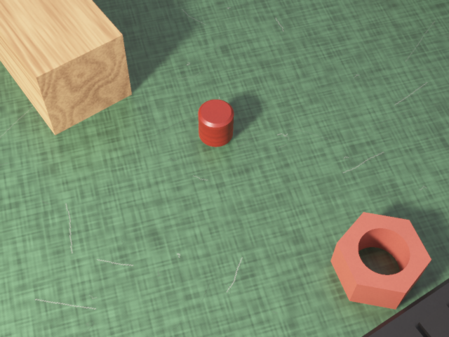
By my estimate, the nut near x=386, y=239 is 33 centimetres from the camera.
By my estimate, the cylinder near x=215, y=123 is 36 centimetres from the camera.
By my estimate, the point at x=52, y=79 is 34 centimetres from the camera.
By my estimate, the point at x=12, y=34 is 35 centimetres from the camera.
By my estimate, the point at x=334, y=9 is 43 centimetres from the camera.
